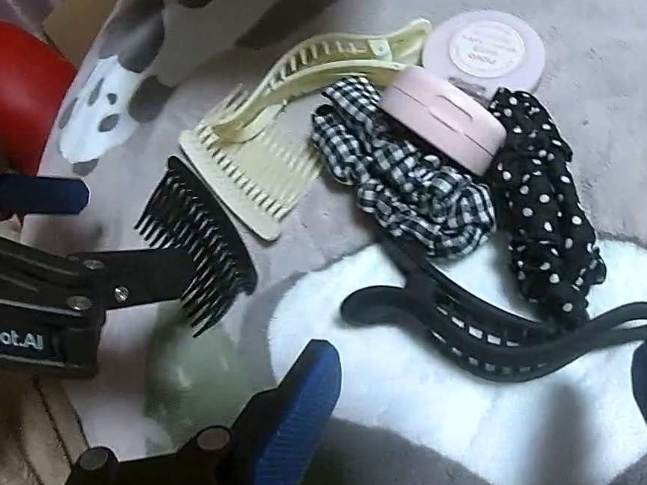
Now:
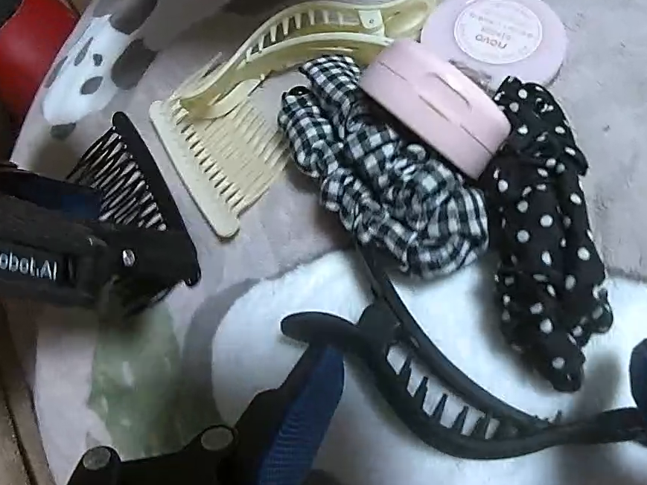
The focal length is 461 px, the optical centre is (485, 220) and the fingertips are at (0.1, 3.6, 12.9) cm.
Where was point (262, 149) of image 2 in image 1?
[294, 163]
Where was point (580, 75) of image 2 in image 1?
[558, 79]
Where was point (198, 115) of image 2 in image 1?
[227, 140]
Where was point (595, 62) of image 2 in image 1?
[570, 67]
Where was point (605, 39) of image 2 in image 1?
[577, 46]
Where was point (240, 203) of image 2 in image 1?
[279, 210]
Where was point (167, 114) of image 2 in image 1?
[197, 142]
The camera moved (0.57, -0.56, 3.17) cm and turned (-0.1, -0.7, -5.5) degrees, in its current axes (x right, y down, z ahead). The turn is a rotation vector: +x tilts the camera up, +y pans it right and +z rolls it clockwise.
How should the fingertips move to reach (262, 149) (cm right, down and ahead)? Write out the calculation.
Match in image 1: (294, 163)
Lens distortion: too large to triangulate
Estimated depth ~ 14.2 cm
Right of the camera ~ -7.6 cm
Down from the camera ~ -2.4 cm
Offset = (right, down, depth) - fingertips = (-7.6, -2.4, 14.2) - (0.1, 3.6, 12.9) = (-7.7, -6.0, 1.3) cm
Would the fingertips close on that exact spot? no
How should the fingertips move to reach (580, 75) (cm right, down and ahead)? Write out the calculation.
Match in image 1: (558, 79)
Lens distortion: small
With the camera's turn undone = (558, 79) rotated by (0.1, 0.7, 5.5) degrees = (577, 86)
Parallax in y = 86 - 75 = 11 px
Pixels from centre = 86 - 220 = -134 px
Depth = (focal length * move down - pixels from centre * move ahead) / parallax = (461 * (-0.56) - (-134) * 3.17) / 11 = (-258.16 - (-424.78)) / 11 = 166.62 / 11 = 15.1 cm
Right of the camera ~ 3.3 cm
Down from the camera ~ -5.0 cm
Offset = (right, down, depth) - fingertips = (3.3, -5.0, 15.1) - (0.1, 3.6, 12.9) = (3.2, -8.6, 2.2) cm
Would the fingertips close on that exact spot? no
